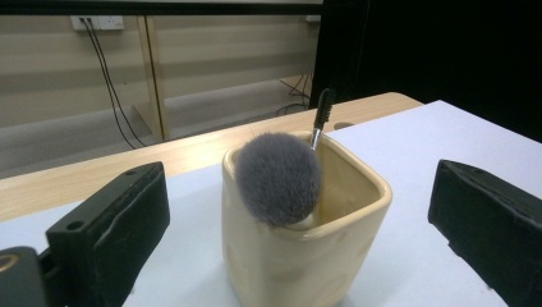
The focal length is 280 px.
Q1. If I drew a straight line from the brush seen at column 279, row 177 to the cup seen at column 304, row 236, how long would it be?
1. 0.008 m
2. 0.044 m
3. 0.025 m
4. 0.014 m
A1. 2

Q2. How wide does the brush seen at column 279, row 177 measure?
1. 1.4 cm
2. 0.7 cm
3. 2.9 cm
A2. 3

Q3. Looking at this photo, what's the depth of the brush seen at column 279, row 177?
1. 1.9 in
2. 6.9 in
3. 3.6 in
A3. 3

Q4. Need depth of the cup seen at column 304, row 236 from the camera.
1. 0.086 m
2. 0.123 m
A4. 2

